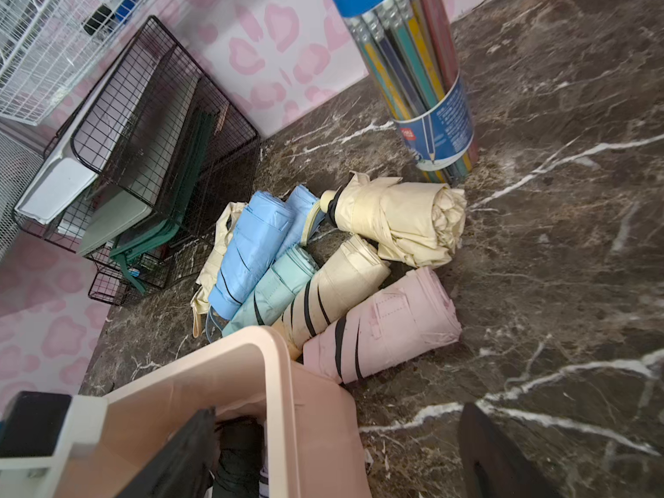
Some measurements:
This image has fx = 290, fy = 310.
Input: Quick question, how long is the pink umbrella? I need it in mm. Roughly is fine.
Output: 158 millimetres.
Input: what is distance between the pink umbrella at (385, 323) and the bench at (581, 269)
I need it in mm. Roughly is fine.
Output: 159 millimetres.
